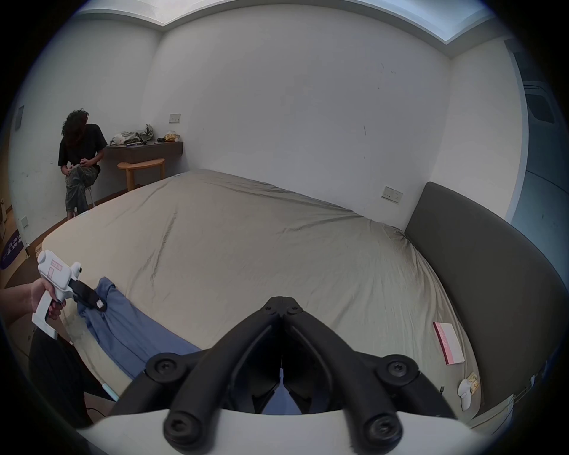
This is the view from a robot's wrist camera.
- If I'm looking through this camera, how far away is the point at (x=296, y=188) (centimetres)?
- It's about 135.6 centimetres away.
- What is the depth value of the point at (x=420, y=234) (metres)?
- 0.996 metres or so.
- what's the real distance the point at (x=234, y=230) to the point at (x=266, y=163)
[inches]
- It's about 32.6 inches.
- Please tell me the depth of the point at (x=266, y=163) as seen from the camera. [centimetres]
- Around 132.0 centimetres.
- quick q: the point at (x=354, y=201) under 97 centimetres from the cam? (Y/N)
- N
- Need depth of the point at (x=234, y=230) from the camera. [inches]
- Approximately 27.5 inches.
